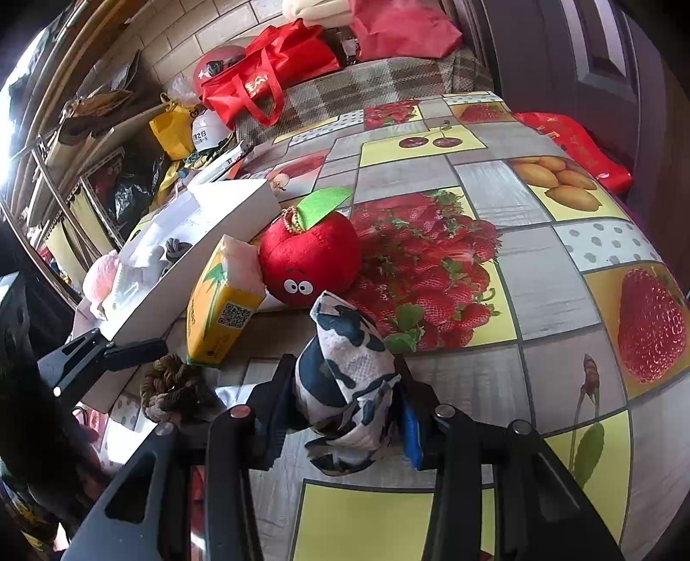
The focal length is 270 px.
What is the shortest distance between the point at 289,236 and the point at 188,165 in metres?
0.952

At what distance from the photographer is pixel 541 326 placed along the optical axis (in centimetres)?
10.8

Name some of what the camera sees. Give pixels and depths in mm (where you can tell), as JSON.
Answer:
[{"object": "red plush apple", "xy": [308, 255], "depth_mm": 141}, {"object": "black-and-white cow-print cloth", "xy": [345, 380], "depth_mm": 82}, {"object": "checked cushion", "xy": [367, 90], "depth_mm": 524}, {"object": "red packet", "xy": [573, 146]}]

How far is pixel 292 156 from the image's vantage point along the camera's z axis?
422 mm

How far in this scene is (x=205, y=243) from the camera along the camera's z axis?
0.213 meters

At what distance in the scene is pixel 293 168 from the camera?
367mm

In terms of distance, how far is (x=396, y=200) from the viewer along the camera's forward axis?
22.2 centimetres

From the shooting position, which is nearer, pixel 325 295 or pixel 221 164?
pixel 325 295

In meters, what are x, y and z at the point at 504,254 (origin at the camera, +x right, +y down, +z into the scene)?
(0.102, -0.024, 0.144)

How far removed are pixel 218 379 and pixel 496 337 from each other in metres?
0.164

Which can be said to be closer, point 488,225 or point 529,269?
point 529,269

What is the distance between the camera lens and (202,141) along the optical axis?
742mm

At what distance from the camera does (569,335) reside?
97mm

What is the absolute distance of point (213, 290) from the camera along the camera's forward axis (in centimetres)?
13.0

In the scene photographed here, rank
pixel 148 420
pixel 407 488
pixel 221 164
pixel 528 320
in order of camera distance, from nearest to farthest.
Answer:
pixel 407 488 → pixel 528 320 → pixel 148 420 → pixel 221 164

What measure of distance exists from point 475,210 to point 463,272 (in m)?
0.066

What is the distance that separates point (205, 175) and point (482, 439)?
56.1cm

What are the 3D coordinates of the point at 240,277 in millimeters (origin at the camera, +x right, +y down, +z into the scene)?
(-52, -8, 130)
